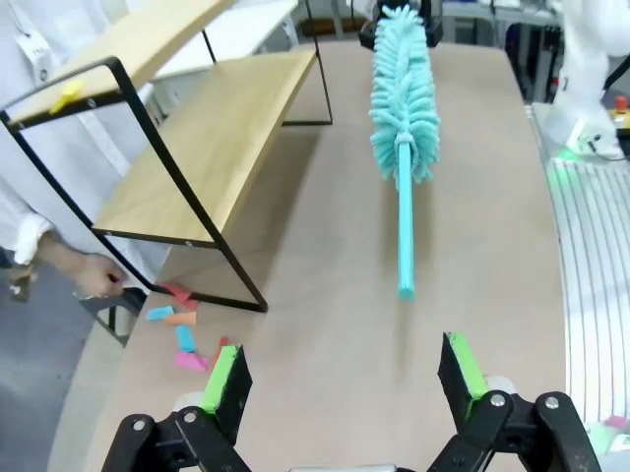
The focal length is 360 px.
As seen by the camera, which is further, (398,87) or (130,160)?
(130,160)

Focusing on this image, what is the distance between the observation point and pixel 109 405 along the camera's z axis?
1.363 feet

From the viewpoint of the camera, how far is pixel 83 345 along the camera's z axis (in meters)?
1.453

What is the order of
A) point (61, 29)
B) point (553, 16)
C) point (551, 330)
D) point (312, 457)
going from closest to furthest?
point (312, 457)
point (551, 330)
point (61, 29)
point (553, 16)

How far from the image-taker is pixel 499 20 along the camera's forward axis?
1405 mm

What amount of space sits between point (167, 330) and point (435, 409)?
37.3 cm

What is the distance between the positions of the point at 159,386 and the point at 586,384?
0.652m

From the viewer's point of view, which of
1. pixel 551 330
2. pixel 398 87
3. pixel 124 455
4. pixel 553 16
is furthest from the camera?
pixel 553 16

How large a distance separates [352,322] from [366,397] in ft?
0.320

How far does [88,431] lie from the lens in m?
1.201

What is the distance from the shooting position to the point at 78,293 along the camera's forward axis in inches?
45.57

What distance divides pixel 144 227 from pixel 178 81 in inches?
37.93

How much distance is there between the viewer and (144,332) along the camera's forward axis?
47.8cm

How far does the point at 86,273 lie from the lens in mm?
615

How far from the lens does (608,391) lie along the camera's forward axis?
412 millimetres

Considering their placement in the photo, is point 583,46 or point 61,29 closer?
point 61,29

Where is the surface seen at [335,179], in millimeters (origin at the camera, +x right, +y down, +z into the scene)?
(24, -104, 585)

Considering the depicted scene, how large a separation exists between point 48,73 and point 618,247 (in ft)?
3.667

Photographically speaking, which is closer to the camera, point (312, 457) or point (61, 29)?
point (312, 457)

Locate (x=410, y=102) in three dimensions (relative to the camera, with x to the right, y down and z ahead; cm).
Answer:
(8.5, -13.1, 31.2)

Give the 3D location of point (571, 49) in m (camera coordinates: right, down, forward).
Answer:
(0.565, -0.435, 0.576)

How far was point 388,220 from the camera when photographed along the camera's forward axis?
0.517m

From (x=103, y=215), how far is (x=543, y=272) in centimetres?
58.9
